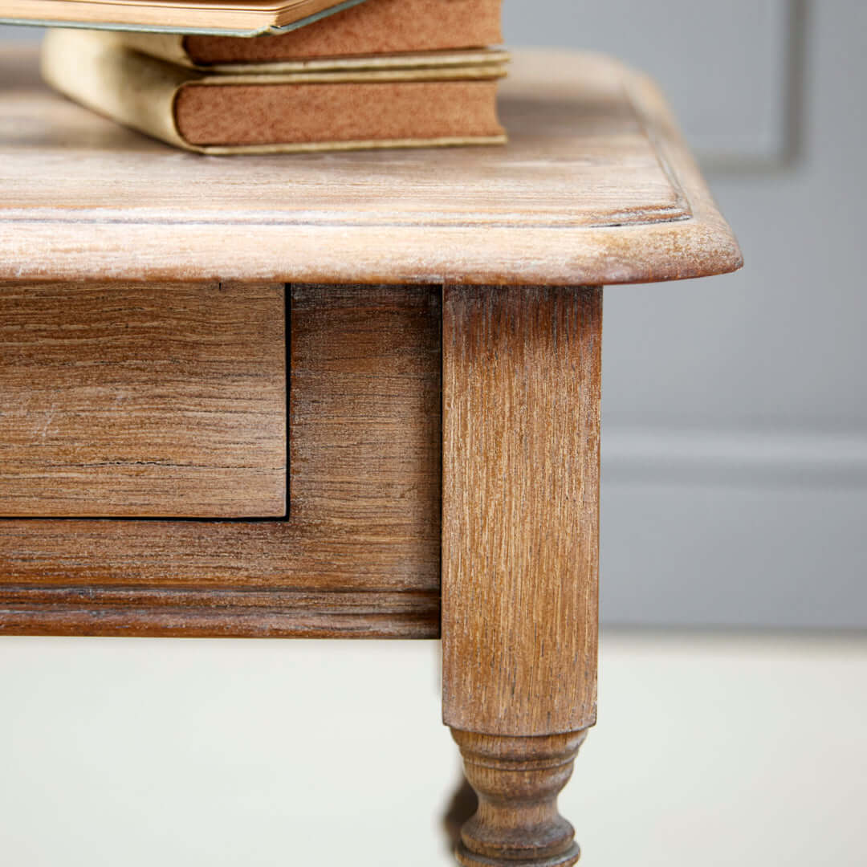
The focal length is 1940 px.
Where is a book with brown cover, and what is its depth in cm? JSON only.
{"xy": [278, 99], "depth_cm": 67.7}
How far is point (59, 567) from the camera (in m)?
0.608
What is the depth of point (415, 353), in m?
0.590
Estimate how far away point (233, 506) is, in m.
0.601
